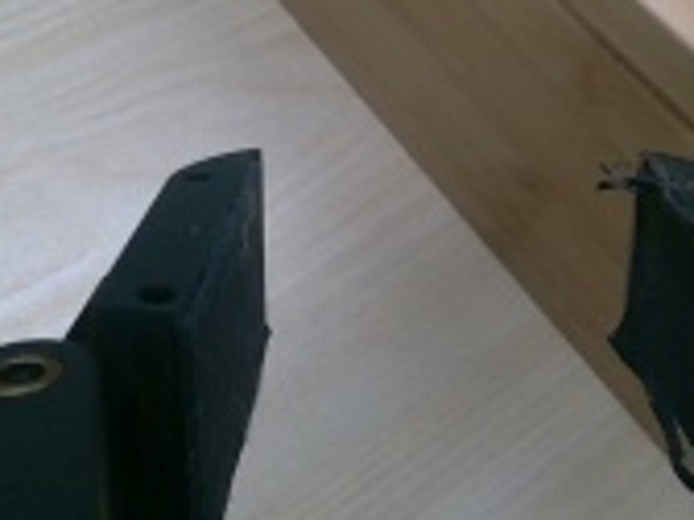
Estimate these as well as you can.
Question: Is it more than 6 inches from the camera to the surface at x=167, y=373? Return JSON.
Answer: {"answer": false}

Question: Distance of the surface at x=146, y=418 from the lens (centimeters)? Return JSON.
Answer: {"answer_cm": 8}

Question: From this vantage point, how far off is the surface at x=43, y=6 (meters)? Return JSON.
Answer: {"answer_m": 0.22}

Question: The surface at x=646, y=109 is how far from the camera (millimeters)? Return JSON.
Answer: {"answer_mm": 131}

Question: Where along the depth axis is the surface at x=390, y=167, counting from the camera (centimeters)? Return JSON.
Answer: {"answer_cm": 21}

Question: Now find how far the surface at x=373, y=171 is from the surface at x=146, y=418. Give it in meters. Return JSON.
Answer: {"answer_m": 0.14}

